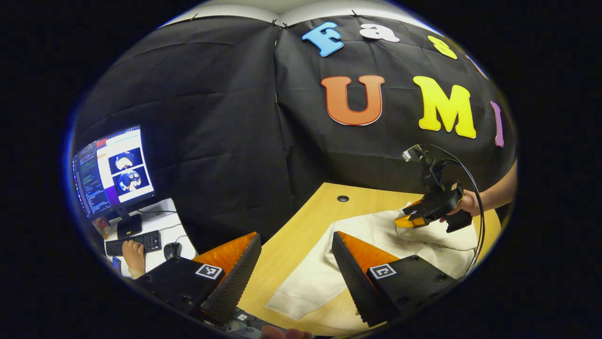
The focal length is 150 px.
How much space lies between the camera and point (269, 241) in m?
0.384

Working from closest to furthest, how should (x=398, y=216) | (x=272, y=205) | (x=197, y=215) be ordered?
1. (x=398, y=216)
2. (x=197, y=215)
3. (x=272, y=205)

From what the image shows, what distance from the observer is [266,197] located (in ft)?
2.667

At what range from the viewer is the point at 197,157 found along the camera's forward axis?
55.3cm

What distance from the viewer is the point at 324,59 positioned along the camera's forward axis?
606 mm

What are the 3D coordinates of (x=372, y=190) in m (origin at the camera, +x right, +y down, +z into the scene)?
(0.342, 0.097, 0.652)

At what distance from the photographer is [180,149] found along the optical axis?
492mm

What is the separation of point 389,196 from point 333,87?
669 millimetres

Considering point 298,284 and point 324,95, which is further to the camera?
point 324,95

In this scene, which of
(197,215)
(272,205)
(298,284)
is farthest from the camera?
(272,205)

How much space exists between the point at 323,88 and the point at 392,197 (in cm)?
70.9

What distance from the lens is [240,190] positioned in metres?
0.716

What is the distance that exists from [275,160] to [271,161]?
0.023m

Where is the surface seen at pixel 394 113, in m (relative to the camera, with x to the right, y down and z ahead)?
(0.438, -0.308, 0.547)

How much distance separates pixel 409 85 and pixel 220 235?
1.315m

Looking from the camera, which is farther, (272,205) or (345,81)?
(272,205)

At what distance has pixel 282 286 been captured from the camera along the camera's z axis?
0.775 feet

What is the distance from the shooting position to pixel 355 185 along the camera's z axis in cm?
75.5

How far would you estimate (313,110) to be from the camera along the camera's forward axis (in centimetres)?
72.4

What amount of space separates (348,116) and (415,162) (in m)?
0.420

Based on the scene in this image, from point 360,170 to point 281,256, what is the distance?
58.1cm

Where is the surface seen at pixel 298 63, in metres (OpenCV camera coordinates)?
(-0.007, -0.705, 0.649)

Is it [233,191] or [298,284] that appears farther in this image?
[233,191]
